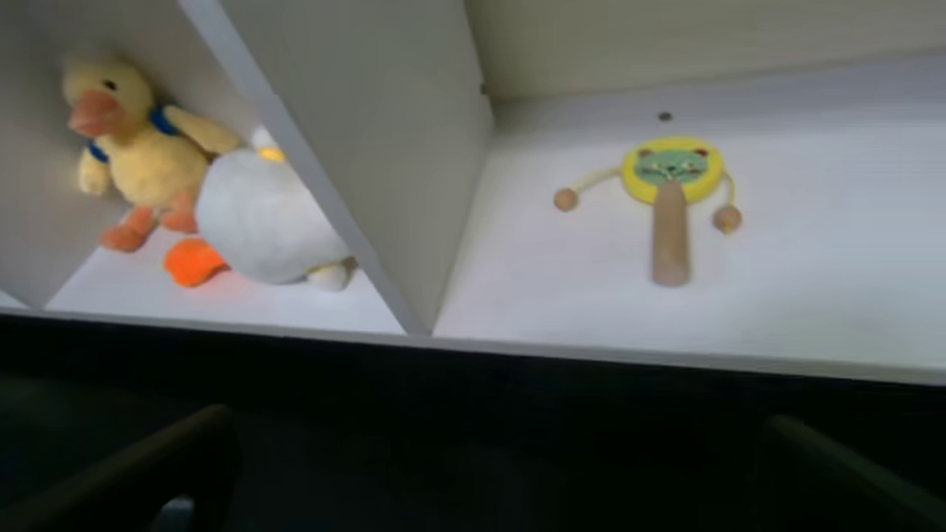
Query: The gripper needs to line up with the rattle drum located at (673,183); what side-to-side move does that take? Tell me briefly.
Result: 10.1 cm right or so.
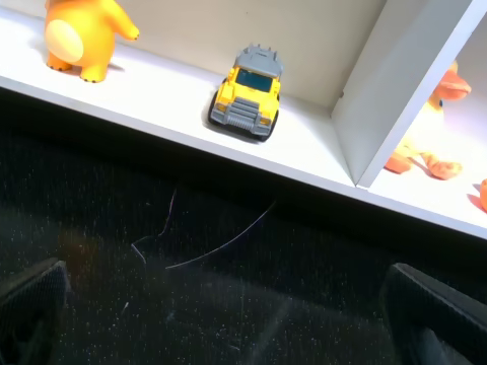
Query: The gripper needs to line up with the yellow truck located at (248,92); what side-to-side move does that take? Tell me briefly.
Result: 2.3 cm right or so.
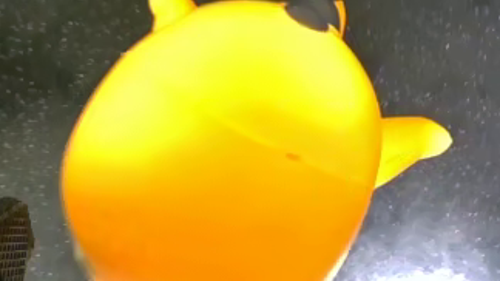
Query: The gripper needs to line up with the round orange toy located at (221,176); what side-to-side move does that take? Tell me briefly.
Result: 0.3 cm left or so.
